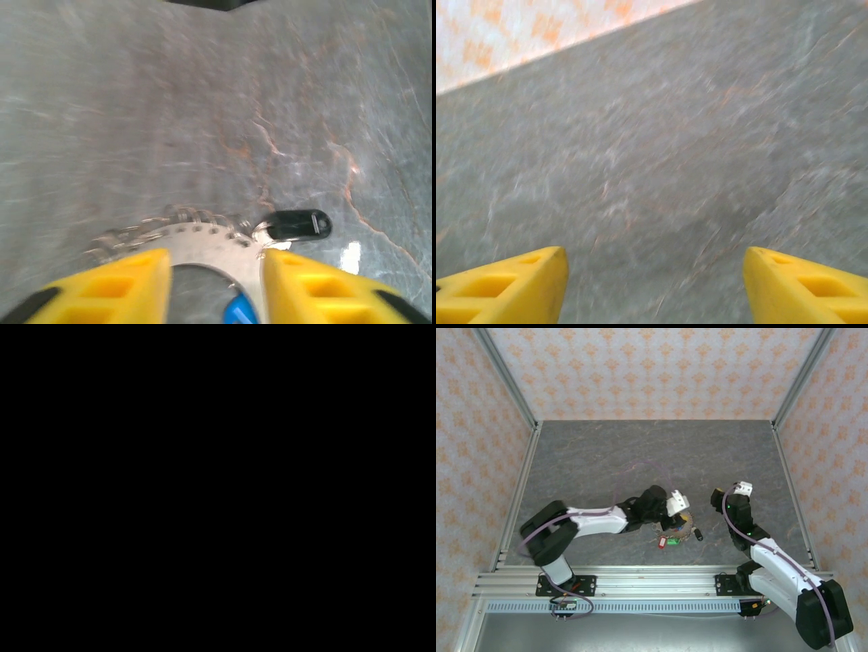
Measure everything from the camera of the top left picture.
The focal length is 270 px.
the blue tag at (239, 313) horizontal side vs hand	right
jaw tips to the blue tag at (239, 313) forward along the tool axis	4 centimeters
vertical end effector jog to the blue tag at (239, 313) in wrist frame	8 centimeters down
